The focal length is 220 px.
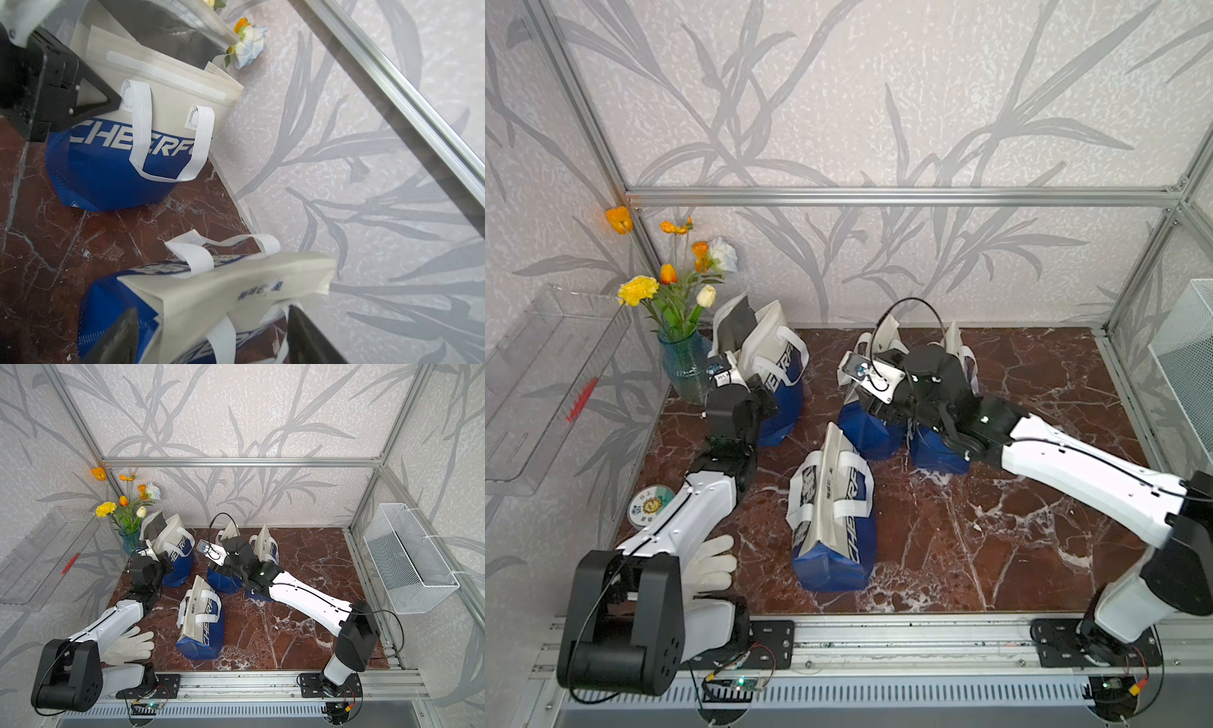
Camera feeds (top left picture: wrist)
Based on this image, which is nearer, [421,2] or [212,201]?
[421,2]

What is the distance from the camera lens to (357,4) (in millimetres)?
427

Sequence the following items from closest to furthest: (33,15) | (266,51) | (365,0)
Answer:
1. (33,15)
2. (365,0)
3. (266,51)

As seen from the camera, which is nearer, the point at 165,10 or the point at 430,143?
the point at 165,10

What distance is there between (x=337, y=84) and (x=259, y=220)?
1.104 ft

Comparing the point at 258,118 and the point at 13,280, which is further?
the point at 258,118

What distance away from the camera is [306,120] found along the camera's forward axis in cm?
50.8

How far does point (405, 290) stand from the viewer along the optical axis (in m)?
0.455

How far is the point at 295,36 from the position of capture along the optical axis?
0.492 metres

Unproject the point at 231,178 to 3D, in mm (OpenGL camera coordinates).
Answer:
(-35, 10, -641)

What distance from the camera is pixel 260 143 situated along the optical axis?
0.576 m

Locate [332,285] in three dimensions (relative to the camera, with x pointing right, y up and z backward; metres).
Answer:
(0.195, -0.215, -0.530)

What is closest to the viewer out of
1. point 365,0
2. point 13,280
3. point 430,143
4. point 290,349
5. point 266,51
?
point 290,349

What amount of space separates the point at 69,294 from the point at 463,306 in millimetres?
609

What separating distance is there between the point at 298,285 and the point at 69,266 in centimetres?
31.1

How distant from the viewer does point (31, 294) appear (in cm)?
24.9

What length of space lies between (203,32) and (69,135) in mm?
214

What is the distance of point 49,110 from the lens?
156 millimetres

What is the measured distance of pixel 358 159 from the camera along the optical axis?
1.530 ft

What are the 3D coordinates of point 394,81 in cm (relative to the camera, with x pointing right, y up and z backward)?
(22.9, 14.4, -38.6)

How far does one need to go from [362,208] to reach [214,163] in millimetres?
373

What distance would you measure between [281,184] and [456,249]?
0.306m

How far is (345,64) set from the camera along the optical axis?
45.3 centimetres
